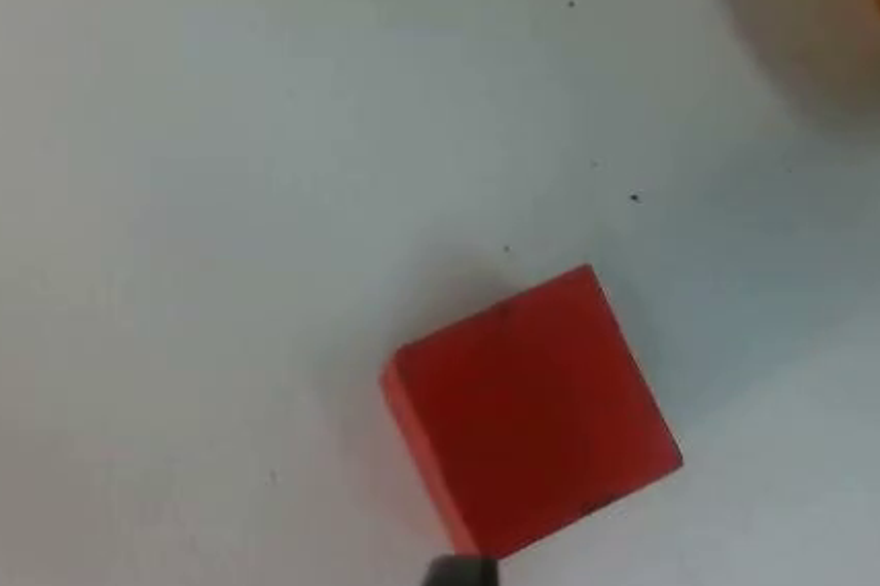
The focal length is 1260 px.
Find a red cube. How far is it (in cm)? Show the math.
Pixel: (525, 410)
Edges: (479, 313), (576, 517)
Size in pixels = sqrt((576 - 479)^2 + (517 - 313)^2) = 226 px
Physical size ≈ 4.8 cm
Depth = focal length * physical size / size in pixels = 1260 * 4.8 / 226 = 26.8 cm
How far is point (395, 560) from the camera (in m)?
0.309
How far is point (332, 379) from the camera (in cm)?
31.4
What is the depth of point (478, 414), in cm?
26.8
